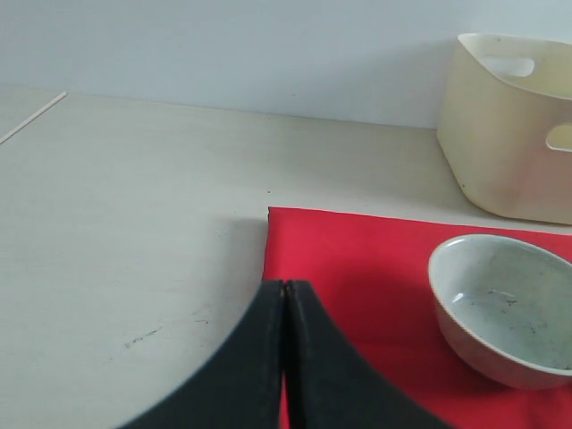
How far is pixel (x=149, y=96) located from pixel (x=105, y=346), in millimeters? The direct distance between pixel (x=149, y=96) and pixel (x=105, y=346) works out to 455 mm.
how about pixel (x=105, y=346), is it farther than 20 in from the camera No.
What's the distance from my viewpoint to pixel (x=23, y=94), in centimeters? Pixel (x=23, y=94) lies at roughly 66.3 cm from the camera.
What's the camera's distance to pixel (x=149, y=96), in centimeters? The range from the camera to pixel (x=149, y=96) is 68.0 cm.
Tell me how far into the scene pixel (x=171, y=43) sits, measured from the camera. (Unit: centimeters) From the viewpoint of this photo, pixel (x=171, y=43) is 63.4 cm away.
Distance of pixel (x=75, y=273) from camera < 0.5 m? Yes.
